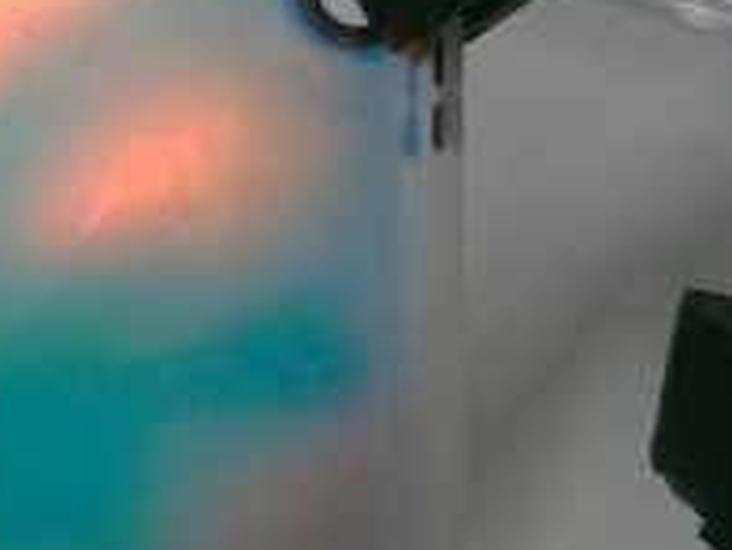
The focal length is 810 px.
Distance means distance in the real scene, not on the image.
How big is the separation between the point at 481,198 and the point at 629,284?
0.041 meters

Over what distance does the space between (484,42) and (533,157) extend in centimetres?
5.3

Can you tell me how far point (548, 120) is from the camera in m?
0.238

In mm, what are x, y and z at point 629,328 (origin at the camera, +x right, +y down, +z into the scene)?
(57, 12, 193)

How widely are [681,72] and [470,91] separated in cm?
6.0

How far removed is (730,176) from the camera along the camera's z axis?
22.5 cm

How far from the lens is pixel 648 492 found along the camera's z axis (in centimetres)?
16.7

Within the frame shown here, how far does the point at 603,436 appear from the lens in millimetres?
174

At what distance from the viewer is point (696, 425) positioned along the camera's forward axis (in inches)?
3.80

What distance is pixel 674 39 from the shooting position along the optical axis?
0.263m

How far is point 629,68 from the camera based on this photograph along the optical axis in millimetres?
253

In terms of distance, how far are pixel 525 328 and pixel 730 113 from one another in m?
0.097

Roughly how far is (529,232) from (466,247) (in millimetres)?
16

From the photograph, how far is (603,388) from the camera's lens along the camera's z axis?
0.598ft

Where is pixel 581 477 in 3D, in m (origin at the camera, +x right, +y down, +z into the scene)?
(0.041, 0.040, 0.169)

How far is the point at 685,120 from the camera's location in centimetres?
23.9

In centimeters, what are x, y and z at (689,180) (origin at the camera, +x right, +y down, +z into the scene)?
(8.0, -2.4, 22.4)
